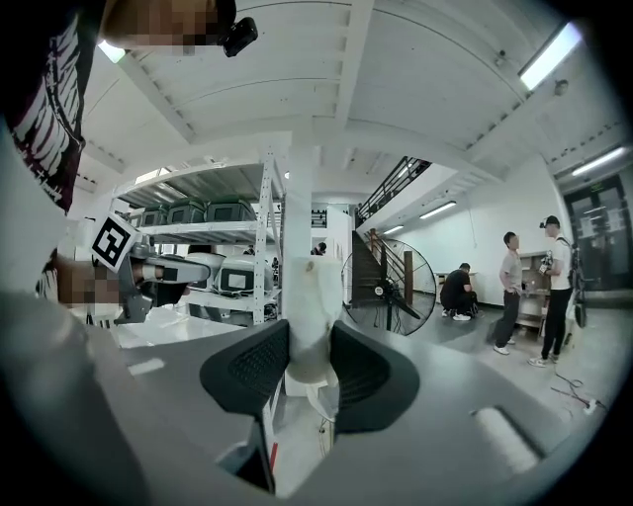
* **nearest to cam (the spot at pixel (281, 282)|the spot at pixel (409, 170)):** The spot at pixel (281, 282)
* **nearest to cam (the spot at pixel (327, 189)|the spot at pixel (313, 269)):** The spot at pixel (313, 269)
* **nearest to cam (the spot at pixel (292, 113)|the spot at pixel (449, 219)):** The spot at pixel (292, 113)
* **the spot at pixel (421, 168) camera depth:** 2.81 meters
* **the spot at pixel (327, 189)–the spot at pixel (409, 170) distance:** 3.90 meters
